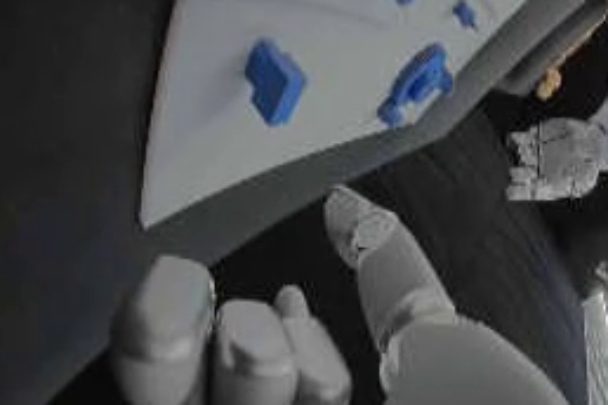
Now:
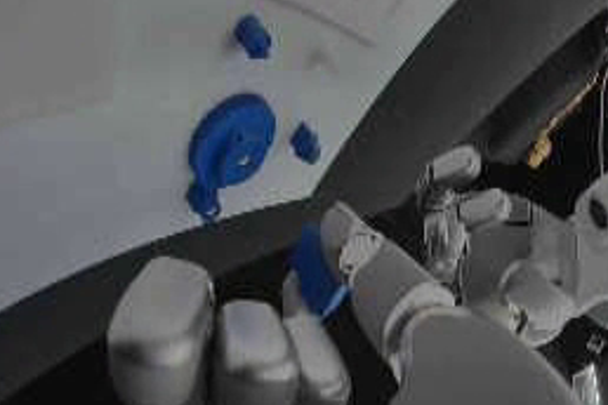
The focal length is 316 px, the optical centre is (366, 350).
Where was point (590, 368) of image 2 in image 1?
[599, 294]
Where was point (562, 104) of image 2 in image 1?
[573, 41]
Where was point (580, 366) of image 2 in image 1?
[590, 292]
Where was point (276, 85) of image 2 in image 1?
[443, 43]
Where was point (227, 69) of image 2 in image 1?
[434, 31]
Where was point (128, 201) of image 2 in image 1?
[352, 105]
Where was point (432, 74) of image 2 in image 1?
[503, 33]
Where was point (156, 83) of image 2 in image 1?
[411, 32]
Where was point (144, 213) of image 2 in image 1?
[351, 117]
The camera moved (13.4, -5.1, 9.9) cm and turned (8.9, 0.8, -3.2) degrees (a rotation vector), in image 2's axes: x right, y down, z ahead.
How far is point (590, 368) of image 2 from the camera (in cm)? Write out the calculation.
Same point in image 1: (599, 294)
Lens distortion: too large to triangulate
Depth by eye ≈ 215.9 cm
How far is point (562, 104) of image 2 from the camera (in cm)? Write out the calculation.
Same point in image 1: (573, 41)
Lens distortion: too large to triangulate
Depth by eye ≈ 97.0 cm
